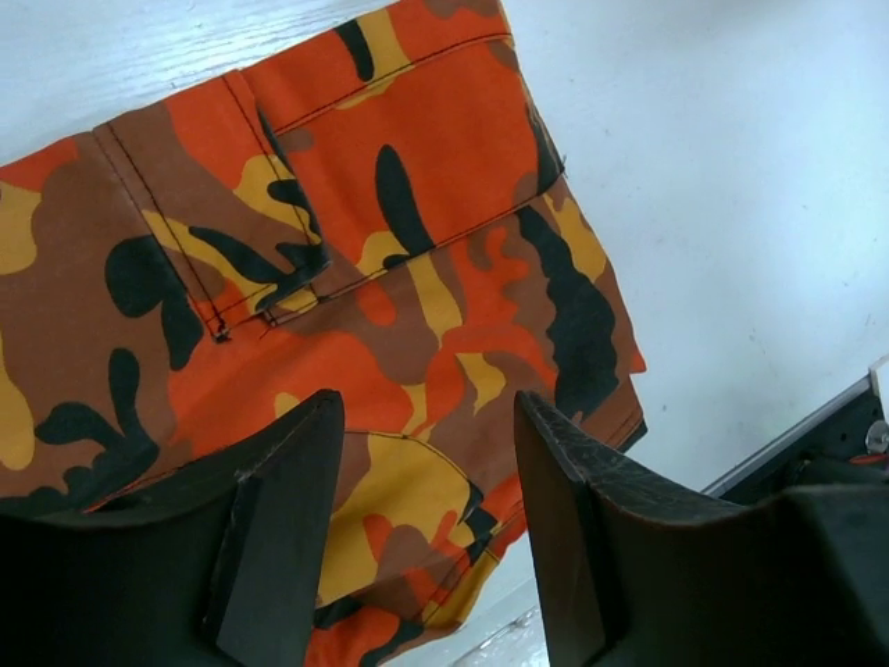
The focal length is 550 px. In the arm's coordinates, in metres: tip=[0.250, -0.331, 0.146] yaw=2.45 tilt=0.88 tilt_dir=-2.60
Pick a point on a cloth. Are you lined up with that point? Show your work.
Cloth: at (347, 216)
Where the gripper would land if lowered straight down: (352, 362)
Offset right in the picture ≈ 0.001 m
Offset up in the picture ≈ 0.066 m
Picture right, in the arm's axes = (cos(yaw), sin(yaw)) = (cos(2.45), sin(2.45)) = (-0.770, 0.638)
Picture up, in the arm's axes = (-sin(yaw), cos(yaw)) = (-0.638, -0.770)
Move = offset right × picture right + offset up × picture up = 0.001 × (-0.770, 0.638) + 0.066 × (-0.638, -0.770) = (-0.043, -0.050) m
Target = tip + move = (0.250, -0.331) + (-0.043, -0.050) = (0.207, -0.381) m
Length of the move = √((-0.043)² + (-0.050)²) = 0.066 m
Lined up (within 0.02 m)? 0.066 ≥ 0.02, so no
